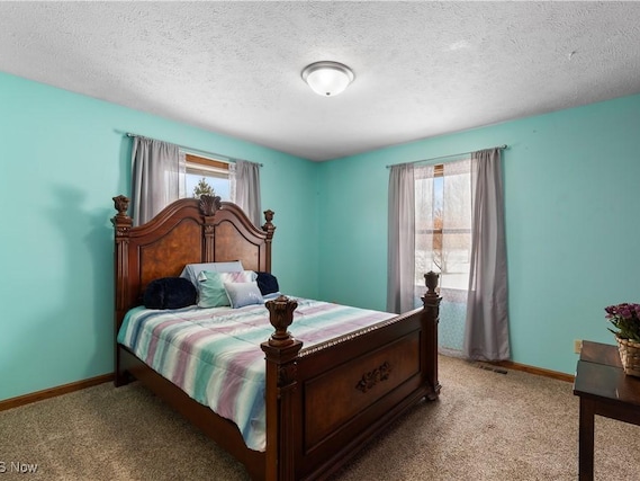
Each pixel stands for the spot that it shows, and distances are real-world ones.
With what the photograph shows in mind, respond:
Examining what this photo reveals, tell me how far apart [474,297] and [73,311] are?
12.5 feet

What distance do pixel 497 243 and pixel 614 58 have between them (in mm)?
1722

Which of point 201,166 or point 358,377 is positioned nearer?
point 358,377

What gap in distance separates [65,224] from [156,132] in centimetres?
120

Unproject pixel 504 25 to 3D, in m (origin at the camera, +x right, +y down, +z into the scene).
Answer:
(1.06, -1.23, 1.79)

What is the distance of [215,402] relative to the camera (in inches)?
69.1

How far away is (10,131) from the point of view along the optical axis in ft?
8.43

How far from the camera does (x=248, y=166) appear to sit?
13.3 feet

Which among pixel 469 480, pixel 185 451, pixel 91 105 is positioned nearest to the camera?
pixel 469 480

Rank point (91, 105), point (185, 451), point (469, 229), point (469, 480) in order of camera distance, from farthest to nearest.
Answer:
1. point (469, 229)
2. point (91, 105)
3. point (185, 451)
4. point (469, 480)

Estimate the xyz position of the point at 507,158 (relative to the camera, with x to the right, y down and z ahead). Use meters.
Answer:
(1.96, -0.85, 3.24)

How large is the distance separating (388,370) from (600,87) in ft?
9.14

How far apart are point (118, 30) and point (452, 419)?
3354mm

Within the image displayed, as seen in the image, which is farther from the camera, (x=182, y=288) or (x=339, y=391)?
(x=182, y=288)

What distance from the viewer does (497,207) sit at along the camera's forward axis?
324 centimetres

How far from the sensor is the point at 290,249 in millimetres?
4632

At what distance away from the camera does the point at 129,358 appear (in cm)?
279

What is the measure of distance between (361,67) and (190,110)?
5.82ft

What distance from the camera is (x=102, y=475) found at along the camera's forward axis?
1824 millimetres

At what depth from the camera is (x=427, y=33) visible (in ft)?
6.15

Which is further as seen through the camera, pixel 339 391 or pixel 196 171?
pixel 196 171

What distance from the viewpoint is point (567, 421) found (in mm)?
2219

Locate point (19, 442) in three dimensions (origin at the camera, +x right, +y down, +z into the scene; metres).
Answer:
(-1.91, 1.29, 2.15)
